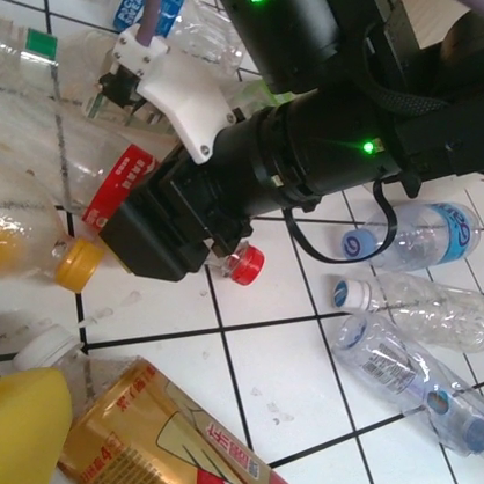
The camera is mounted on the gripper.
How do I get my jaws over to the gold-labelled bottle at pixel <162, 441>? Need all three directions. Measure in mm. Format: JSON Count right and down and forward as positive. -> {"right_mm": -62, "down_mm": 120, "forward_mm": 82}
